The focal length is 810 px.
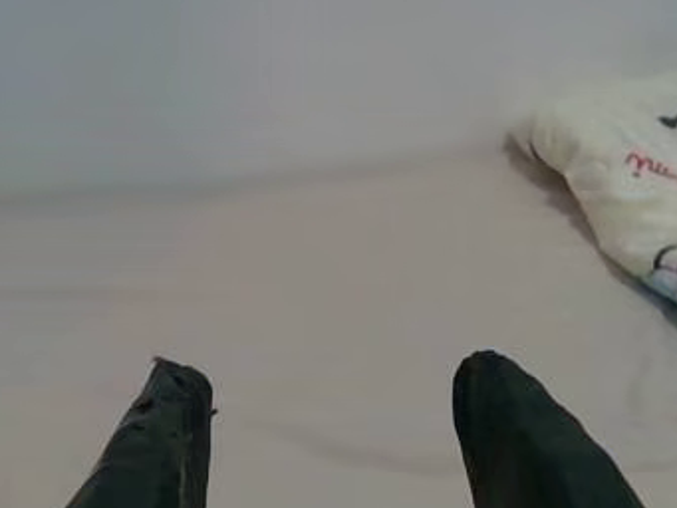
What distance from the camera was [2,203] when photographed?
923mm

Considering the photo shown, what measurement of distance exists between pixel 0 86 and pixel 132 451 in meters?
0.880

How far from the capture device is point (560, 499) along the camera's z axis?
0.076 meters

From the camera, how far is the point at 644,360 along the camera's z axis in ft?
2.384

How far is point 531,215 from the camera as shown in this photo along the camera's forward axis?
0.929 meters

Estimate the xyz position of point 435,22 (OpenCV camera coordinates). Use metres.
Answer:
(0.108, -0.262, 0.958)

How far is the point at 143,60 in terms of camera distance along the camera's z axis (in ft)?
2.912

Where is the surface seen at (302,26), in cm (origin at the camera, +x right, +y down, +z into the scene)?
(-4.1, -25.1, 91.8)

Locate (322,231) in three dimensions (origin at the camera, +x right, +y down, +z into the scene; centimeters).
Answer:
(-1.8, -2.5, 89.2)

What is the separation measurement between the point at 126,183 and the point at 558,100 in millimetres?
524

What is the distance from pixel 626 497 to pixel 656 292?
0.777m

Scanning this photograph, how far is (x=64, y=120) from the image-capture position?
2.940ft

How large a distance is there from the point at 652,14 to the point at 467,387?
40.38 inches

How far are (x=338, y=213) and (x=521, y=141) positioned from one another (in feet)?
0.833

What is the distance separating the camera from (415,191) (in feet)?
3.194

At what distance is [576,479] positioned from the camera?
78mm

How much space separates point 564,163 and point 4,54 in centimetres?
61.5

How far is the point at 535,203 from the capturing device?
950mm
